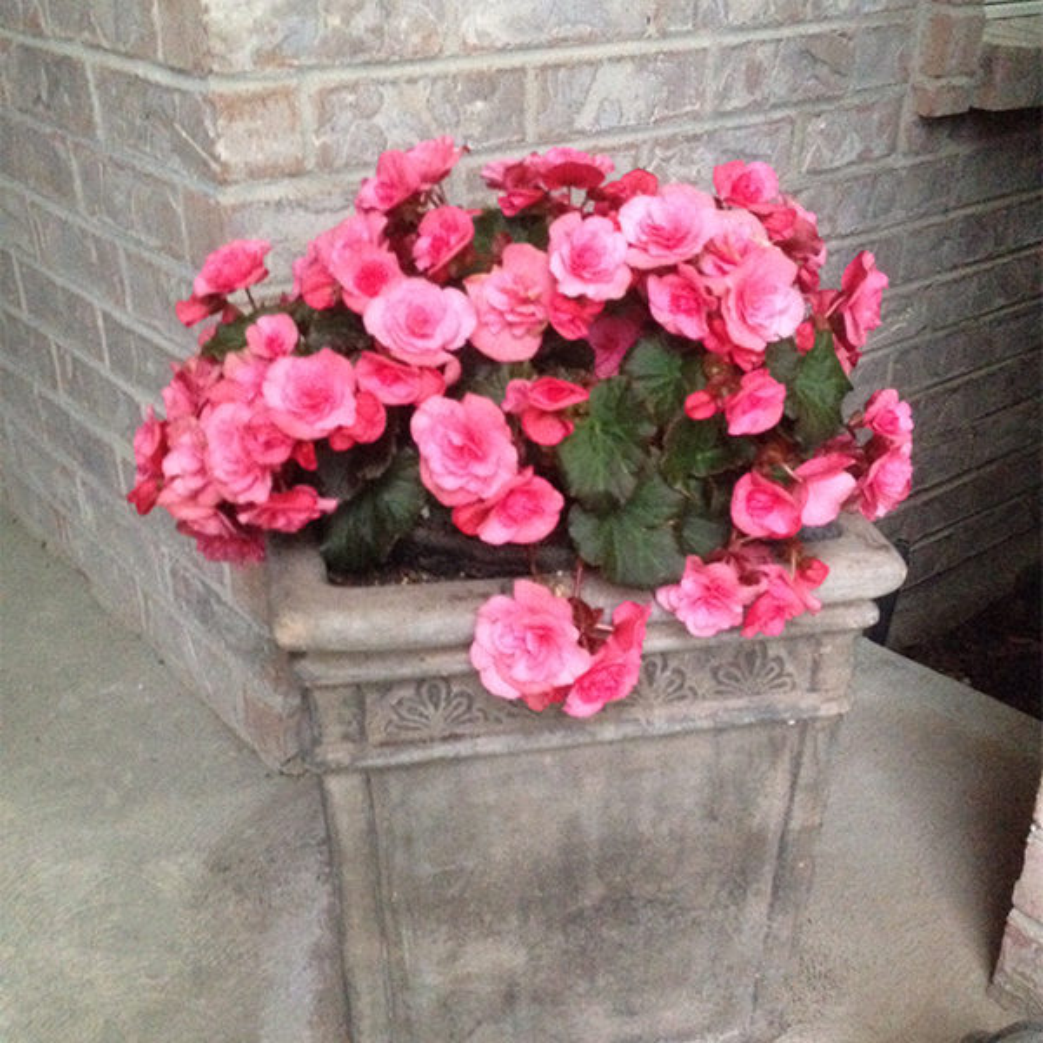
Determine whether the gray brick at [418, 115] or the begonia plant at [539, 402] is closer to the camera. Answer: The begonia plant
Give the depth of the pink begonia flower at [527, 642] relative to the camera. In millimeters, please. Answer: 1231 mm
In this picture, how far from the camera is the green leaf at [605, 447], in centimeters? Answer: 125.1 cm
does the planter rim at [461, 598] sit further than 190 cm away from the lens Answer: Nope
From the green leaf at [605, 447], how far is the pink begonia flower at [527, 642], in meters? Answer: 0.142 m
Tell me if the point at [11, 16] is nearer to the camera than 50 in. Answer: Nope
